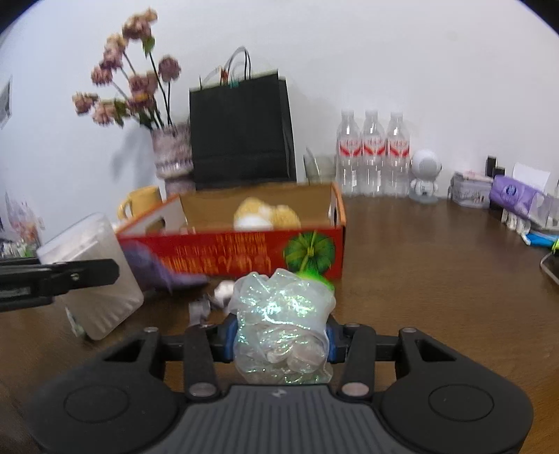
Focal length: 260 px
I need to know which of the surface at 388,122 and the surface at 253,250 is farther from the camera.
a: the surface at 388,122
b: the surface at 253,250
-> a
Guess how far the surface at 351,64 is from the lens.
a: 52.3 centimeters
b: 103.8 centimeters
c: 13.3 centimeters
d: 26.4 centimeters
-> a
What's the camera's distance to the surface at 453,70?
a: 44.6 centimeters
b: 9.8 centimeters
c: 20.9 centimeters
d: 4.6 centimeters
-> a
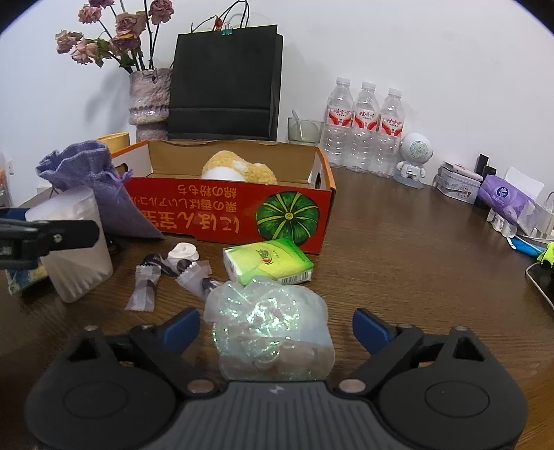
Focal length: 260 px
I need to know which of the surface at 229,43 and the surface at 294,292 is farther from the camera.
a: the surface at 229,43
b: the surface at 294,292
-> a
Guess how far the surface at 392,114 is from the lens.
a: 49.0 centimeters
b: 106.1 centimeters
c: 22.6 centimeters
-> a
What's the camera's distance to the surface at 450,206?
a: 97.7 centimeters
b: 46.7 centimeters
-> b
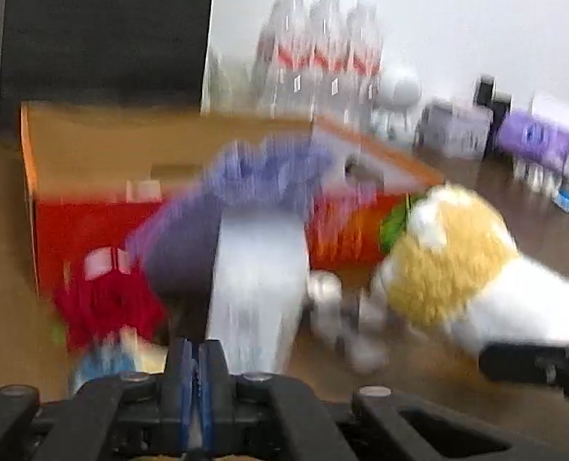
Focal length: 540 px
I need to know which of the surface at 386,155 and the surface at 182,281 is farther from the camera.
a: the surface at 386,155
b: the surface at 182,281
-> a
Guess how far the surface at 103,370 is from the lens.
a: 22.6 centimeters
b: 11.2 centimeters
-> a
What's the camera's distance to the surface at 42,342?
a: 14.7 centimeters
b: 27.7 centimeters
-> b
